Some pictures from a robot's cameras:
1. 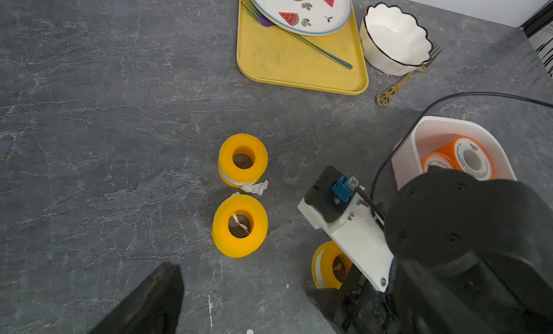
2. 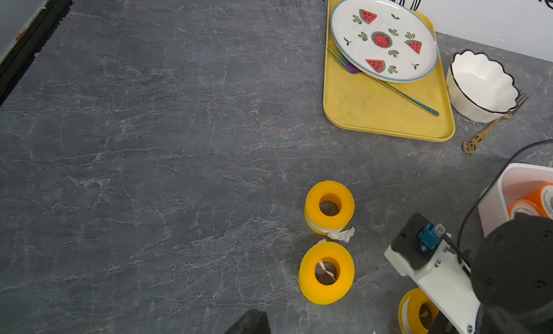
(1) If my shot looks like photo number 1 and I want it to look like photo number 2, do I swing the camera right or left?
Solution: left
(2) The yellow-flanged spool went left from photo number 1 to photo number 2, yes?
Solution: no
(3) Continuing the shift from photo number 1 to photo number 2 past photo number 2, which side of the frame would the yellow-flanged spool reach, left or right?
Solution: right
